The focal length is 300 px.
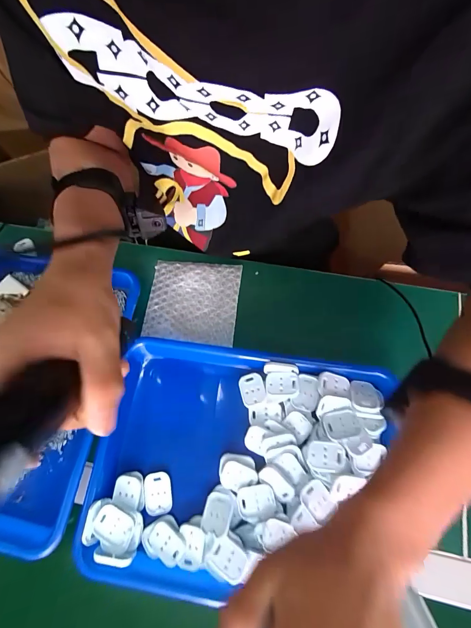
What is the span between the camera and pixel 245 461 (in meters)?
0.345

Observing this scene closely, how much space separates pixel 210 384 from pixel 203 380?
0.010m

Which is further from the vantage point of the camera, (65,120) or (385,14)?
(65,120)

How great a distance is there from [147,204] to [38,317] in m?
0.301

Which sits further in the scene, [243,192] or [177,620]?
[177,620]

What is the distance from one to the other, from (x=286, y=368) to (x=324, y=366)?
0.045 m

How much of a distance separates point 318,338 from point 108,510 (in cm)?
32.2

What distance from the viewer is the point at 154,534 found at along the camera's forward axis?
32.4 centimetres

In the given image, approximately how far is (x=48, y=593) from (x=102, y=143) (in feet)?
2.470

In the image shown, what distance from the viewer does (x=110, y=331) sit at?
0.196 metres

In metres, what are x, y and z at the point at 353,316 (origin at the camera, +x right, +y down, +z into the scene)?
(0.155, 0.003, 0.398)

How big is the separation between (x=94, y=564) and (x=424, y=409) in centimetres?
34.6

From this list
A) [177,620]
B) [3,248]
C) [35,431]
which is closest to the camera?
[35,431]

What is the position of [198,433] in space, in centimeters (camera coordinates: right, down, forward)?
(-4.5, 14.4, 36.7)

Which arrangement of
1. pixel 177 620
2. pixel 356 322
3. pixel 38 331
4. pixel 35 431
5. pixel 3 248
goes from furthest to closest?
pixel 177 620, pixel 3 248, pixel 356 322, pixel 38 331, pixel 35 431

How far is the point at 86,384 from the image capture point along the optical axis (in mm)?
182

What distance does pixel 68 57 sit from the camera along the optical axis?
0.780 ft

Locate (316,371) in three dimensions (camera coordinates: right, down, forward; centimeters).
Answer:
(9.5, 6.8, 35.9)

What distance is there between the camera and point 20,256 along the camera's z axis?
18.09 inches

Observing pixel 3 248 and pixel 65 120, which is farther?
pixel 3 248

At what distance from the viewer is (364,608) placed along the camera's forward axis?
0.572 feet

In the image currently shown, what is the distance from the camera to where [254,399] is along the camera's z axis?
36.1 cm

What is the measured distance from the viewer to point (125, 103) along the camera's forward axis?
263mm
